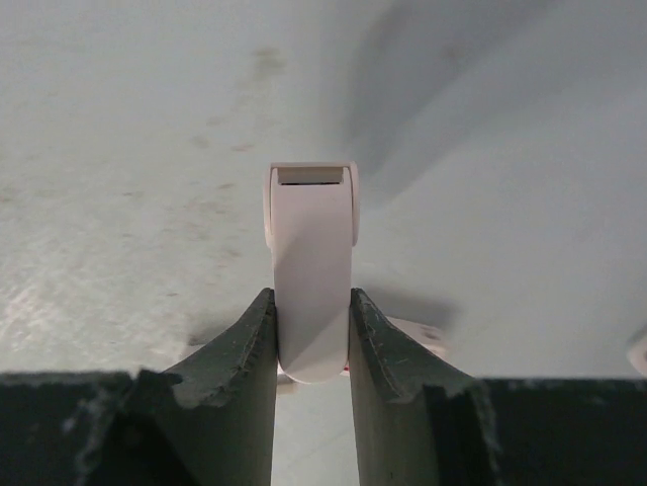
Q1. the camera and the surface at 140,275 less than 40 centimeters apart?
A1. Yes.

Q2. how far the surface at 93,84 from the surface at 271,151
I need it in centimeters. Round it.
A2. 7

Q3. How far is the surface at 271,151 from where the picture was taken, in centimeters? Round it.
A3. 18

